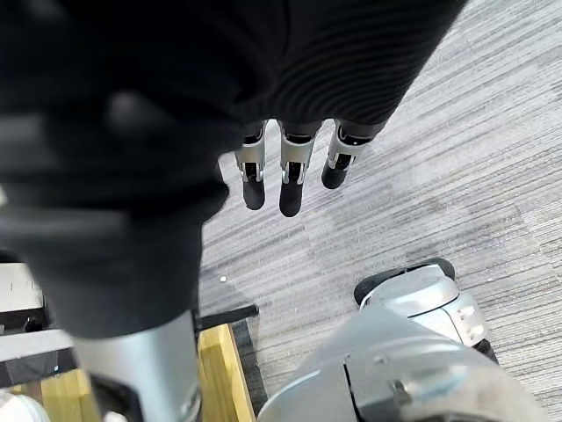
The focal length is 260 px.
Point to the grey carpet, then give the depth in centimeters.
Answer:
(457, 150), 50.9 centimeters

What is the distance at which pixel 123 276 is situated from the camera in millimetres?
50

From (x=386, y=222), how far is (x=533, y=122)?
0.300 m

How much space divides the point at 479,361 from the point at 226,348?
1.716 feet

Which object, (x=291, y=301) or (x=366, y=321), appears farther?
(x=291, y=301)

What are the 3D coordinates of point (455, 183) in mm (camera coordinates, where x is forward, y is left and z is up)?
(504, -345, 73)

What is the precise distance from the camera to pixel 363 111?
81mm

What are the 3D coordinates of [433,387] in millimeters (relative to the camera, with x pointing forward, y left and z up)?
(101, -61, -63)

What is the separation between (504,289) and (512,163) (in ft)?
0.728

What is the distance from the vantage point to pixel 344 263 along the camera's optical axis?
573mm

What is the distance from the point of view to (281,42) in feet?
0.156

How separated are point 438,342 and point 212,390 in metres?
0.545

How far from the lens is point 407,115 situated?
0.556 meters

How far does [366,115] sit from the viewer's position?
86mm

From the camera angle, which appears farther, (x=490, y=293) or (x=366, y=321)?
(x=490, y=293)

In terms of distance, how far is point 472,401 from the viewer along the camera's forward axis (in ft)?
0.309

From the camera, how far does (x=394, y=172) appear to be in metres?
0.552

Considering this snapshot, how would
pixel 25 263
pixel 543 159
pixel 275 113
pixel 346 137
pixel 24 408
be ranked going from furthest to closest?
pixel 543 159 → pixel 24 408 → pixel 346 137 → pixel 275 113 → pixel 25 263
